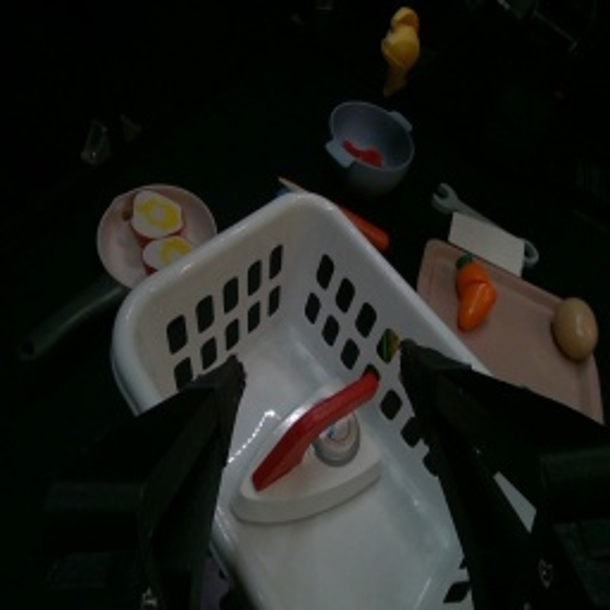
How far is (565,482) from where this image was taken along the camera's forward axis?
0.072m

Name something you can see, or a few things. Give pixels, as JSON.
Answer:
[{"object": "white basket", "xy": [275, 299]}]

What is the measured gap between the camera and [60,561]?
2.69 inches
